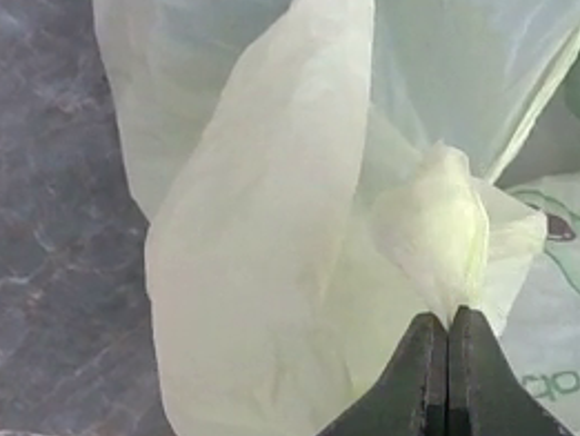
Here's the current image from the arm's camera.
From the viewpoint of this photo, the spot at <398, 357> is 4.8 inches away.
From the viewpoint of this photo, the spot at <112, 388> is 14.1 inches away.
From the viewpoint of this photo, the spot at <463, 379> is 4.3 inches away.
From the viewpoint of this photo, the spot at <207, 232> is 9.3 inches away.
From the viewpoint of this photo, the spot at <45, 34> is 15.3 inches away.
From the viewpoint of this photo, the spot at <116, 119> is 14.8 inches away.
